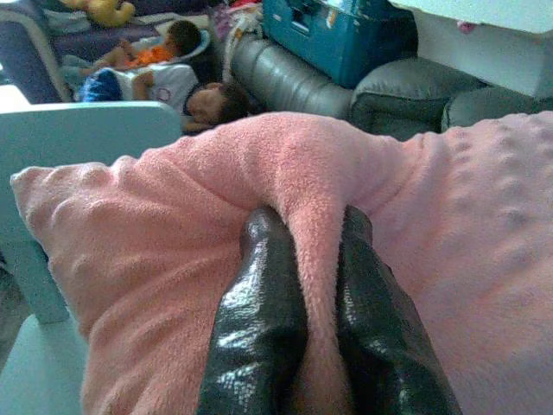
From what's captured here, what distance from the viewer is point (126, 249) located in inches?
4.17

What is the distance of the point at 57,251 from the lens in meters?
0.114

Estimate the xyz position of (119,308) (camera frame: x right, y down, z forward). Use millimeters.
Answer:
(-45, 28, 97)

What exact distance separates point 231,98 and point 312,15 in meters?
0.357

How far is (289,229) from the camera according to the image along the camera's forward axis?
0.257 feet

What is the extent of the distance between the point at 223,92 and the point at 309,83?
309 mm

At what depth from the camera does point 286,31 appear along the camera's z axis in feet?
3.630

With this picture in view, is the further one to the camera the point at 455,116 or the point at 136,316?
the point at 455,116

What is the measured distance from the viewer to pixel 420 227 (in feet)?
0.370

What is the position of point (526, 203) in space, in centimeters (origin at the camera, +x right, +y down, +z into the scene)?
(8.5, -0.2, 12.0)

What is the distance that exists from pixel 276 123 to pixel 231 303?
0.061m

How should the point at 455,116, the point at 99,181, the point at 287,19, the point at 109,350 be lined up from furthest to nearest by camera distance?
the point at 287,19, the point at 455,116, the point at 99,181, the point at 109,350

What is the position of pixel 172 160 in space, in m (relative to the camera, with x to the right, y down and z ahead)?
(-0.037, -0.017, 0.120)

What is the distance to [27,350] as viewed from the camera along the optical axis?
57.7 cm

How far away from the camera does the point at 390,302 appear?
61 millimetres

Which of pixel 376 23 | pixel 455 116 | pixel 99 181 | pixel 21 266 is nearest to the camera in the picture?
pixel 99 181

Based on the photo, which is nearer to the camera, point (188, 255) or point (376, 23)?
point (188, 255)

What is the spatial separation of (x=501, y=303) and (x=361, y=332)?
5.8cm

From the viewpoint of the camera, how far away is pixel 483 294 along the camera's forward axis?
0.096 meters

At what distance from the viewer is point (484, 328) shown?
8.9 centimetres

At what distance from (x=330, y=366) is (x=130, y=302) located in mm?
64

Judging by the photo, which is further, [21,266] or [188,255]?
[21,266]

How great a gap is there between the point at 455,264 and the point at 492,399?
0.120 ft
